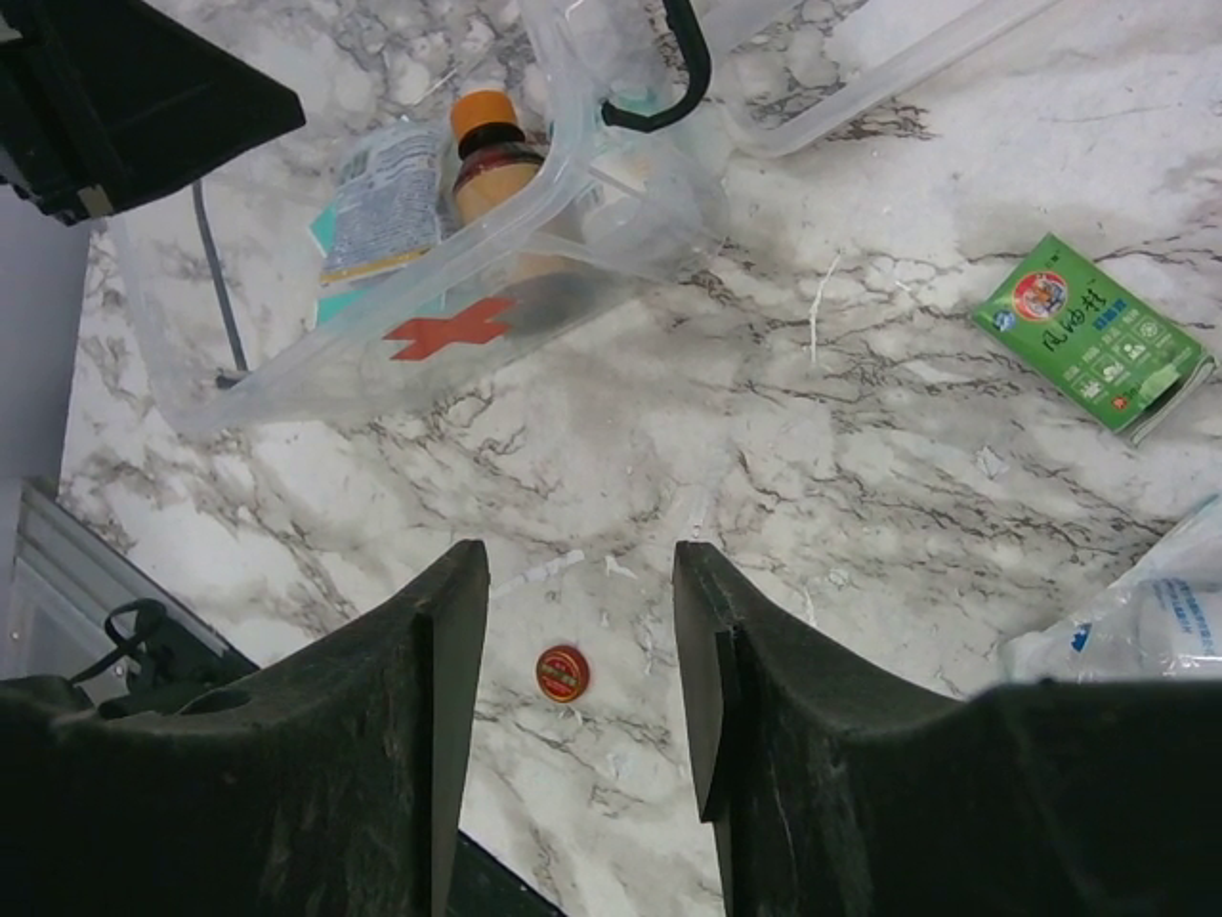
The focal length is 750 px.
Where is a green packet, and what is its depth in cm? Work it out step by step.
Position in the image: (1093, 329)
Opposite edges: (1013, 274), (1177, 404)
Size in pixels = √((1177 − 1013)² + (404 − 274)²) = 209 px
Real size ≈ 6.0 cm
Distance = focal length × real size / size in pixels = 750 × 6.0 / 209 = 21.5 cm
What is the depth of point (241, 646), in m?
0.483
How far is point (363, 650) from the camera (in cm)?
9.0
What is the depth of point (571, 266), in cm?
28.1
